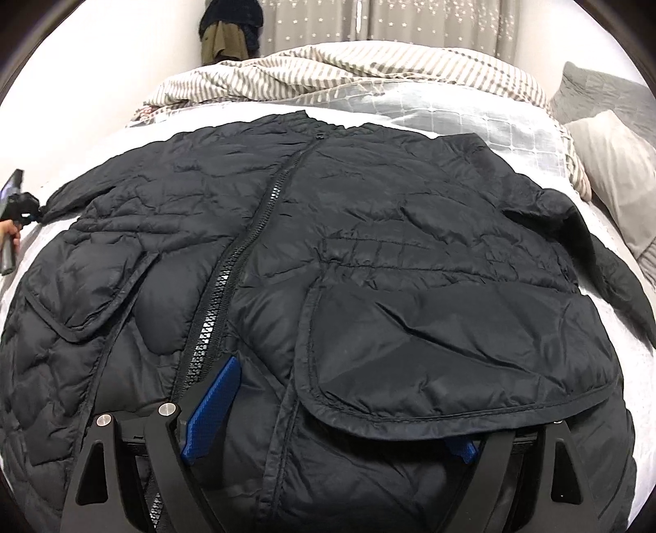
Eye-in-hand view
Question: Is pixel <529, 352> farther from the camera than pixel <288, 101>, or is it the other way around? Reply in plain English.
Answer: The farther one is pixel <288, 101>.

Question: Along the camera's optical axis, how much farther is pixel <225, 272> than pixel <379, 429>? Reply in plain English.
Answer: Close to 2.4 in.

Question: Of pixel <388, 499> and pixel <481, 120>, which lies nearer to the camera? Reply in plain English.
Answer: That's pixel <388, 499>.

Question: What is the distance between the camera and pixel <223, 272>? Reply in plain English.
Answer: Pixel <223, 272> sits about 5.4 in away.

